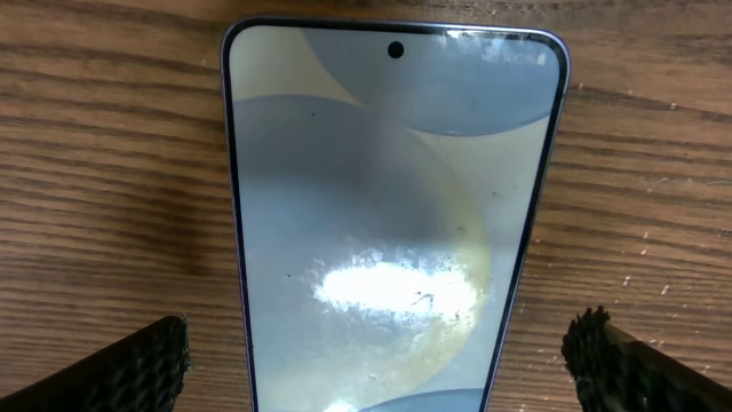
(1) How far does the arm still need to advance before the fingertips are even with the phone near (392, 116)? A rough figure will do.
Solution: Around 2 centimetres.
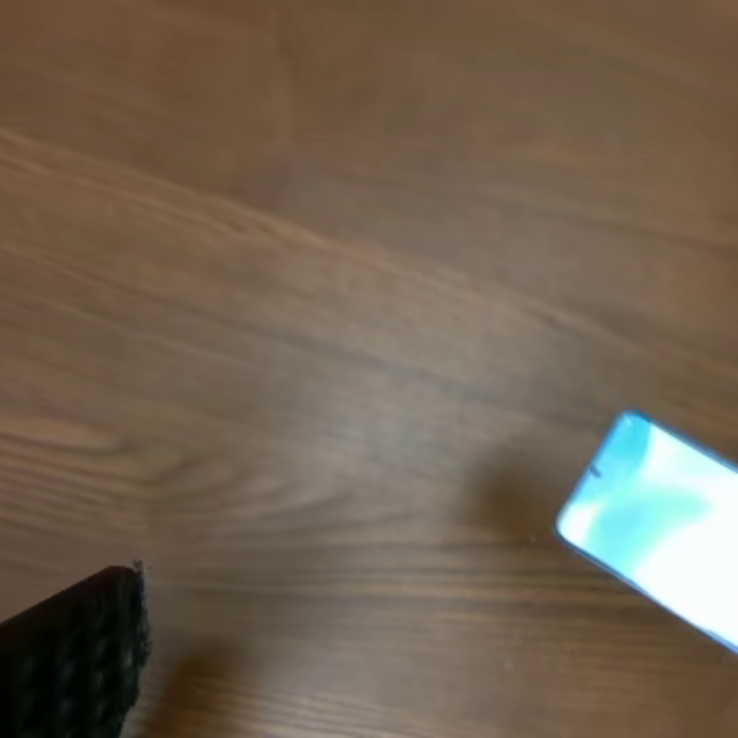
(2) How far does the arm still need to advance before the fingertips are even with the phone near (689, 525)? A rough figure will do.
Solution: Around 18 centimetres.
